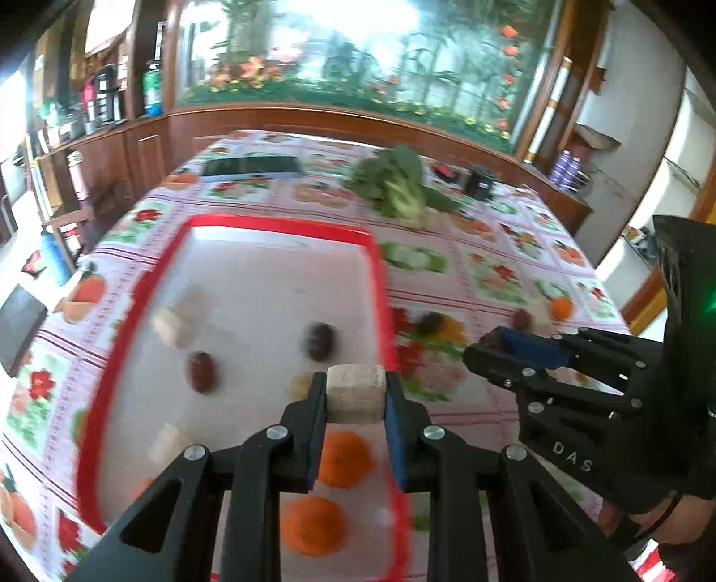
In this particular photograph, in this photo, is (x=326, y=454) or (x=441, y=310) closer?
(x=326, y=454)

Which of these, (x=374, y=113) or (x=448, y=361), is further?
(x=374, y=113)

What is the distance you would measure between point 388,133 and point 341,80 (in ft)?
1.110

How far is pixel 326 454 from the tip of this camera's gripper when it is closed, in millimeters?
45

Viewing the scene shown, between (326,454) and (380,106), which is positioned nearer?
(326,454)

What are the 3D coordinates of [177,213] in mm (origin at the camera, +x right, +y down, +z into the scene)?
(-224, -121, 283)

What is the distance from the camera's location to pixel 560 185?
1070 millimetres

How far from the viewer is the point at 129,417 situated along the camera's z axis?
134mm

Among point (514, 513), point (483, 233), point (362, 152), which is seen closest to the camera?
point (514, 513)

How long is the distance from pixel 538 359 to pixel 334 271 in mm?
193

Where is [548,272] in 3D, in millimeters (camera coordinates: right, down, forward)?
(322, -60, 368)

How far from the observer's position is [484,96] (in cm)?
94.7

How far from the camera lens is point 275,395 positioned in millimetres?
175

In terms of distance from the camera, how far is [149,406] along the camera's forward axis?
0.144m

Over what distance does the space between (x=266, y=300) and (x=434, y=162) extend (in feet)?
1.674

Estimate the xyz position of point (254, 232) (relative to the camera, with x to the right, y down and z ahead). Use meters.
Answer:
(-0.103, -0.079, 0.264)

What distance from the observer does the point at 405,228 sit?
0.342 m

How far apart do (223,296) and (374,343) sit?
0.440 ft

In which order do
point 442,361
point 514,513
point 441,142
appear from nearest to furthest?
point 514,513, point 442,361, point 441,142

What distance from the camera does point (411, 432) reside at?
0.076 meters

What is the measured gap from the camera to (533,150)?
115.9 centimetres

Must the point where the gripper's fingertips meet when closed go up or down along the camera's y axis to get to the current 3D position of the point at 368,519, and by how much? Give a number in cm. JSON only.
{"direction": "down", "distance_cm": 9.4}

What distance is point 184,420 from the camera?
14.7 cm

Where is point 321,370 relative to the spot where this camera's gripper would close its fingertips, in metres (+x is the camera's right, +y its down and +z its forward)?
(-0.023, 0.010, 0.065)

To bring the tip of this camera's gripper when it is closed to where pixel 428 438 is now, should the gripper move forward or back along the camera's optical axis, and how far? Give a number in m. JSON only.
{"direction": "back", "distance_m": 0.059}

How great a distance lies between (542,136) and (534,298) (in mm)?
1490

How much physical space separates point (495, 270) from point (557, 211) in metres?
1.346
